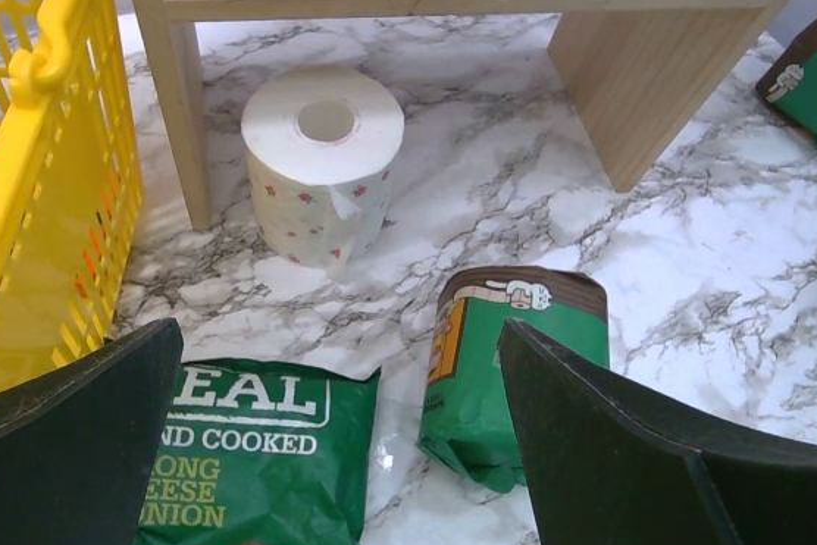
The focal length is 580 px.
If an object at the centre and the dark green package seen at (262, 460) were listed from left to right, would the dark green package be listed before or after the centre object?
before
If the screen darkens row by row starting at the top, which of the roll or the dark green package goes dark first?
the roll
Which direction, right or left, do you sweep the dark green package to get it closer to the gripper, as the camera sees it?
right
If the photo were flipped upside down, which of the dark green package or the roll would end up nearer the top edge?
the dark green package
